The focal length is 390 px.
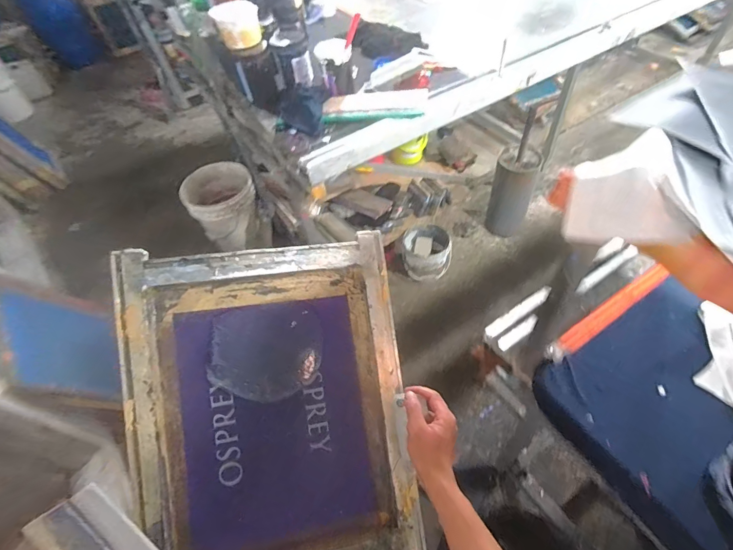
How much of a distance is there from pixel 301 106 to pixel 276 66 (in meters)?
0.238

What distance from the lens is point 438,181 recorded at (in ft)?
6.370

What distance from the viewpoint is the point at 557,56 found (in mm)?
1434

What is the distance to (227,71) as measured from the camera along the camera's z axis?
1547 millimetres

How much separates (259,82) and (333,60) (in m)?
0.283

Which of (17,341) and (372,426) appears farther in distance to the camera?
(17,341)

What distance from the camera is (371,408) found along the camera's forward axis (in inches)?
22.95

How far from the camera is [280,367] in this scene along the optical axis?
58.4cm

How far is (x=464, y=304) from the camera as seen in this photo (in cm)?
183.4

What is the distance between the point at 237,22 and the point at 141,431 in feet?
4.026

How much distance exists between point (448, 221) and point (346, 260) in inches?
63.77

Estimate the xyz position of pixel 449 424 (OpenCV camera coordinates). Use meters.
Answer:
(0.115, 0.207, 0.510)

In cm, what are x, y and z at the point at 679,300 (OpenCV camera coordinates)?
(63.3, 5.3, 72.5)

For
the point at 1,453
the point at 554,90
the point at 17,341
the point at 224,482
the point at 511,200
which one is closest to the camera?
the point at 224,482

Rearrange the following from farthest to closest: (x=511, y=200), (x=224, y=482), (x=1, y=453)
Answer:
(x=511, y=200) → (x=1, y=453) → (x=224, y=482)

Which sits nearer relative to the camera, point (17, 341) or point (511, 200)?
point (17, 341)

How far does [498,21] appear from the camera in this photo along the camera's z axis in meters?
1.959

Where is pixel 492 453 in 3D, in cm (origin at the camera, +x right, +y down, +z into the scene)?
(47.6, 67.6, 137.7)

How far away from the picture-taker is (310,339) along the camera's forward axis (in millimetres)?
595

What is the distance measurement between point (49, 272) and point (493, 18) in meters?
2.785

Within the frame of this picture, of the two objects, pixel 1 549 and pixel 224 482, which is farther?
pixel 1 549

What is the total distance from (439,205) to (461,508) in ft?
5.387

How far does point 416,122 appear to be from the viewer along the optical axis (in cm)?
123.9
